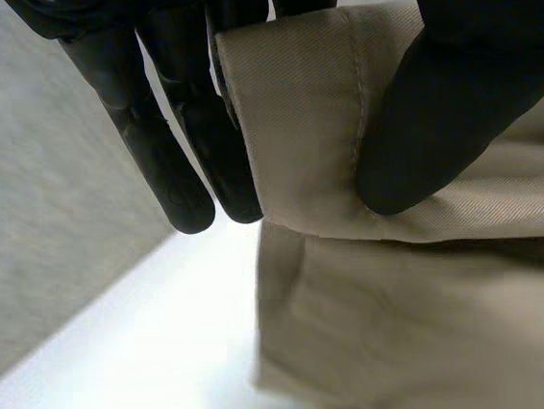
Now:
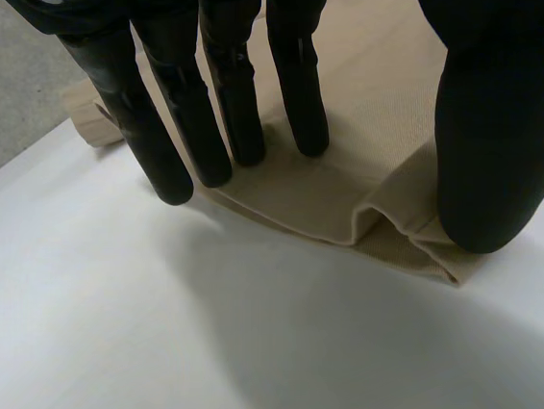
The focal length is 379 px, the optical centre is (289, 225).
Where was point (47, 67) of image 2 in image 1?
[86, 250]
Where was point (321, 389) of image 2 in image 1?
out of view
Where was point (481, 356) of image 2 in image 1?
out of view
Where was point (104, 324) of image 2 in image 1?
out of view
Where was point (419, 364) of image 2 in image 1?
out of view
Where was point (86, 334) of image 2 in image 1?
out of view
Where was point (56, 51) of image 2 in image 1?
[95, 234]
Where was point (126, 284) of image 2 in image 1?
out of view
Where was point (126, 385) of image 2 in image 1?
out of view
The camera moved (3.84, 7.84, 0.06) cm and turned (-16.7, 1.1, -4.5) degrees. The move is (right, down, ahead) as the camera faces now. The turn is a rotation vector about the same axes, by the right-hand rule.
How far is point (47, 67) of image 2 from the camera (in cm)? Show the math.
Match in image 1: (86, 250)
Lens distortion: small
Without the rotation = (86, 250) rotated by (16.7, -1.1, 4.5) degrees = (73, 121)
Parallax in y = 121 - 67 = 54 px
Pixels from centre = 121 - 225 = -104 px
Depth = (focal length * move down - pixels from centre * move ahead) / parallax = (379 * 7.84 - (-104) * 0.06) / 54 = (2971.36 - (-6.24)) / 54 = 2977.6 / 54 = 55.1 cm
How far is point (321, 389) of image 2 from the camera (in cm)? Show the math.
Match in image 1: out of view, so can't triangulate
Depth by eye ≈ 19.2 cm
